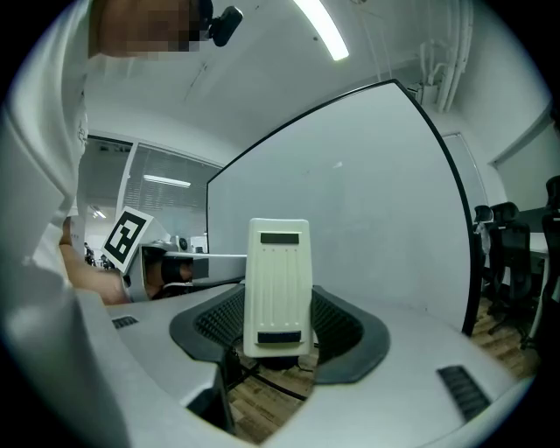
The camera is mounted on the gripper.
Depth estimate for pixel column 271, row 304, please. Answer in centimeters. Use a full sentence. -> The distance between the lens and pixel column 271, row 304 is 8.7 centimeters.
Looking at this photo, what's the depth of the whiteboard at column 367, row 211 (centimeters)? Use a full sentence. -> The distance from the camera to the whiteboard at column 367, row 211 is 32.9 centimeters.
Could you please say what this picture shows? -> A wide-angle view of an office-like room shows a pale ribbed object between dark gripper fingers, with a large whiteboard, office chairs and part of a person nearby.
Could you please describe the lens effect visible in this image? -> Strong fisheye distortion with dark corners
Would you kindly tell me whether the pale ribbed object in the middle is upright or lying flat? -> The pale ribbed object is being held upright.
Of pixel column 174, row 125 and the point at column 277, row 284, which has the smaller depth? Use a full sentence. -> Checking pixel column 174, row 125 against the point at column 277, row 284, the one with less depth is the point at column 277, row 284.
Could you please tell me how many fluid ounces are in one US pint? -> 16 US fluid ounces
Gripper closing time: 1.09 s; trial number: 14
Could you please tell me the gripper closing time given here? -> 1.09 s
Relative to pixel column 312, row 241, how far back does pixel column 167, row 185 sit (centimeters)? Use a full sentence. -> The camera's distance to pixel column 167, row 185 is greater than its distance to pixel column 312, row 241 by 74.7 centimeters.
